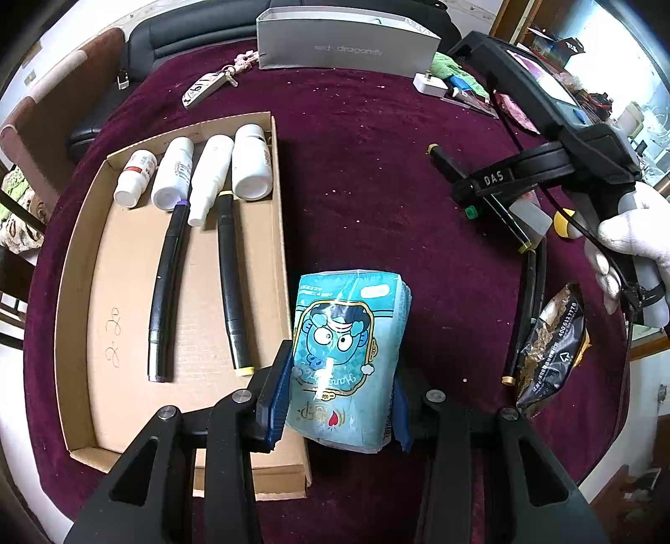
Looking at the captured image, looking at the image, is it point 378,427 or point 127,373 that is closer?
point 378,427

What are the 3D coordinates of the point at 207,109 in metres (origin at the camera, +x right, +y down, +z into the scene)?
(-0.174, -0.235, 0.256)

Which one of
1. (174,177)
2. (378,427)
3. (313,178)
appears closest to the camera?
(378,427)

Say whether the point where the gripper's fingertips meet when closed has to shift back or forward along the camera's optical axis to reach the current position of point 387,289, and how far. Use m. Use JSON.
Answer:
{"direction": "back", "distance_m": 0.027}

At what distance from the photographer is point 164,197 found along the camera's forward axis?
0.568ft

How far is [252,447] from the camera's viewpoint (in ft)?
0.211

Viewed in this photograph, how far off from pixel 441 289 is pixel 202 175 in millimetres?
222

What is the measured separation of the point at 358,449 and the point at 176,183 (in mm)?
222

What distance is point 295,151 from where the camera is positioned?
0.776ft

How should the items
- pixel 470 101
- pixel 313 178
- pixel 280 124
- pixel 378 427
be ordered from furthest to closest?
pixel 470 101 > pixel 280 124 > pixel 313 178 > pixel 378 427

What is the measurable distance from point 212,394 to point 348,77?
0.439m

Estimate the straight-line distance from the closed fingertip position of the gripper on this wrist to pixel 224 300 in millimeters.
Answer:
86

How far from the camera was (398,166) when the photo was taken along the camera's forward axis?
0.798 ft

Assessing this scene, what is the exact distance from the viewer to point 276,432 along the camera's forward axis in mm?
71

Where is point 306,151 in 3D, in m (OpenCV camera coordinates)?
(-0.030, -0.134, 0.238)

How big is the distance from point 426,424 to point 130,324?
0.214 meters

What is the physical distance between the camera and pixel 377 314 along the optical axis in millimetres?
100

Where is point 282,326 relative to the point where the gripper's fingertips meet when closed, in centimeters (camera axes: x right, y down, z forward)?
(-3.7, -0.5, 4.1)

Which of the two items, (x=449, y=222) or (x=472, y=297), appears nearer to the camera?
(x=472, y=297)

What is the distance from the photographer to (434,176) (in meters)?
0.246

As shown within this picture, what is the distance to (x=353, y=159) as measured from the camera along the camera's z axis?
240 mm

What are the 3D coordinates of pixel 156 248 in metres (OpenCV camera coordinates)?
(-0.155, -0.029, 0.181)

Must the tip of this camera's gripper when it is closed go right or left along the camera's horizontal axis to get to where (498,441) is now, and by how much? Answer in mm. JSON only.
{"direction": "right", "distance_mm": 49}

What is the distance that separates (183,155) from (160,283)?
0.401ft

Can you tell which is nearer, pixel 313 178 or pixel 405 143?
pixel 313 178

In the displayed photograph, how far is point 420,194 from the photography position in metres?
0.233

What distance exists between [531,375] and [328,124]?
0.322 m
